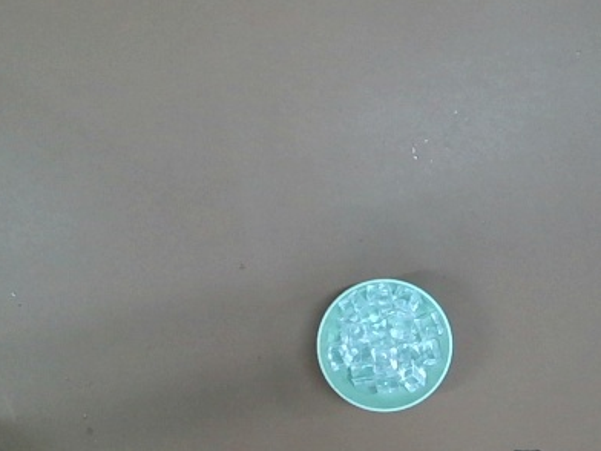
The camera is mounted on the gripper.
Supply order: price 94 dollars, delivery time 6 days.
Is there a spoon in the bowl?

No, there isn't.

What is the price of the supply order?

The price is 94 dollars.

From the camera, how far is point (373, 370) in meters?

From the viewpoint of this photo, point (373, 370) is 0.597m away.

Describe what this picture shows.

A round, pale green bowl filled with clear, ice-like cubes sits on a plain brownish-grey surface.

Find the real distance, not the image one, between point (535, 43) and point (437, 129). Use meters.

The segment joining point (535, 43) and point (437, 129) has a length of 0.134m.

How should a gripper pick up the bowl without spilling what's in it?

Grip it gently by the rim and keep it level while lifting.

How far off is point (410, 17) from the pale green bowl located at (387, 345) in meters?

The actual distance between the pale green bowl located at (387, 345) and point (410, 17) is close to 0.337m.

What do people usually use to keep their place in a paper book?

A bookmark

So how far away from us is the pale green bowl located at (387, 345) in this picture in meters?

The pale green bowl located at (387, 345) appears at a camera distance of 0.595m.

